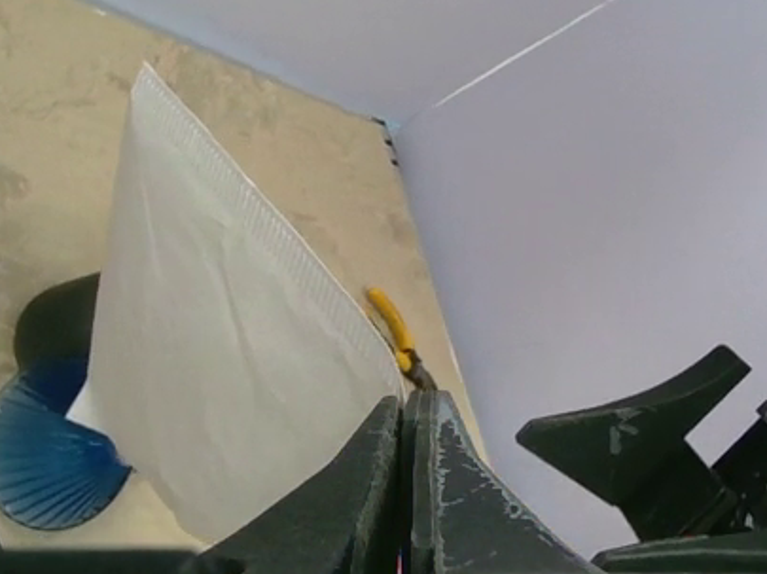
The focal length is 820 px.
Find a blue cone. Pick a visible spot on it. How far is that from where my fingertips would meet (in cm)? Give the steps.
Where the fingertips would meet: at (417, 402), depth ≈ 14.8 cm
Blue cone: at (55, 470), depth ≈ 46.5 cm
Forward = object depth − fingertip depth = 46.5 − 14.8 = 31.7 cm
Right of the fingertips ≈ -22.6 cm
Down from the fingertips ≈ 9.2 cm
Straight-line distance = √(forward² + right² + down²) = √(31.7² + (-22.6)² + 9.2²) = 40.0 cm
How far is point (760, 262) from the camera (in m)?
0.841
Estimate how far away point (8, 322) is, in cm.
49.5
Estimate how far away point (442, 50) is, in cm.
95.4
